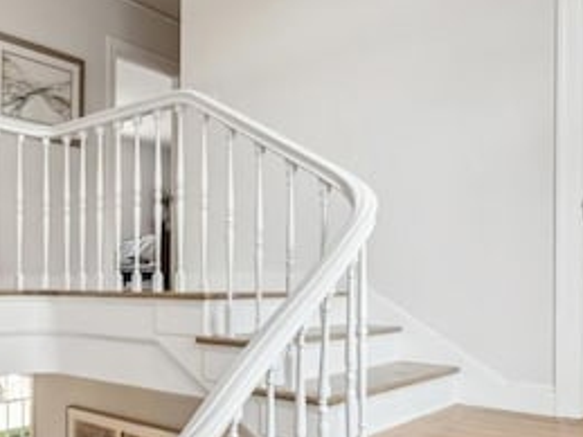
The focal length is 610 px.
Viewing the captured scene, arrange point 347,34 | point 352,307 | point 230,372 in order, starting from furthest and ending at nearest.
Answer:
point 347,34 → point 352,307 → point 230,372

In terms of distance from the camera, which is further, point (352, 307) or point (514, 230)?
point (514, 230)

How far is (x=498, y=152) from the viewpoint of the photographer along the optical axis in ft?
9.59

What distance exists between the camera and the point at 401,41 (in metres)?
3.24

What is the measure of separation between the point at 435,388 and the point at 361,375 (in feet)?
2.92

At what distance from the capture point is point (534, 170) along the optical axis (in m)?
2.83

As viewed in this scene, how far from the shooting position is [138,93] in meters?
6.62

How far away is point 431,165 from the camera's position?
3077 millimetres

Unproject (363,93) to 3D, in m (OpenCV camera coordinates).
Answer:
(0.33, -0.61, 3.32)

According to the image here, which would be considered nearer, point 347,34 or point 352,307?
point 352,307

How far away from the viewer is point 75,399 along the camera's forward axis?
4.00m

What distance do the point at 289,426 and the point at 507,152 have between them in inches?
65.2

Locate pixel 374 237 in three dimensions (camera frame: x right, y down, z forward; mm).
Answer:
(388, 117, 3212)

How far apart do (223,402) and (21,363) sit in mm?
1774

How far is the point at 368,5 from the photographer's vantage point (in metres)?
3.38

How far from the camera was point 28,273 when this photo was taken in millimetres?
4185

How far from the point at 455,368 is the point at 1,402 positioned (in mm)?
5485

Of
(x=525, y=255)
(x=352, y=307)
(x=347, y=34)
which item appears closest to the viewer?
(x=352, y=307)

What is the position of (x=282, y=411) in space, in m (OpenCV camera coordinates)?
(-0.04, 0.61, 1.87)

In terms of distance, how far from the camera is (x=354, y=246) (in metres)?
1.78

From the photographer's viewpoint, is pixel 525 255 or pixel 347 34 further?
pixel 347 34

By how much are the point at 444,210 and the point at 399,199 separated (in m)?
0.23

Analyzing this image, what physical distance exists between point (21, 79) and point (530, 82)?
339 cm
